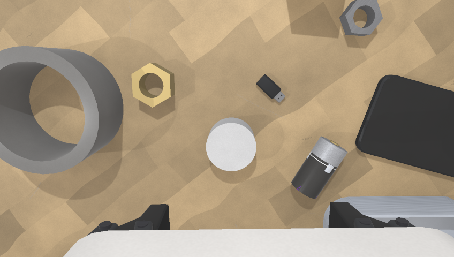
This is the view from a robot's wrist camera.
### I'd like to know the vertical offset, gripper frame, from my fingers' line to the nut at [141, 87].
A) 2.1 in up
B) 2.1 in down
A

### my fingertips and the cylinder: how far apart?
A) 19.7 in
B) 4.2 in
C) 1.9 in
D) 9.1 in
B

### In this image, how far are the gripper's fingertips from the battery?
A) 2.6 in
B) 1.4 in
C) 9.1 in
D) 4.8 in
D

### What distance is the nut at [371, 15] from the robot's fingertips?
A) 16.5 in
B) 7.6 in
B

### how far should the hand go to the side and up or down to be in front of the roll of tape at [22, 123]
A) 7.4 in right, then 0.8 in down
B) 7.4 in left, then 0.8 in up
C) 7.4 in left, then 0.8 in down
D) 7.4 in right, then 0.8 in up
B

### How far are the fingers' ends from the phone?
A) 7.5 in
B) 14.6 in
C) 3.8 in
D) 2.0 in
A

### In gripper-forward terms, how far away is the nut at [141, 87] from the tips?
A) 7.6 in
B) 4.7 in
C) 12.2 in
B

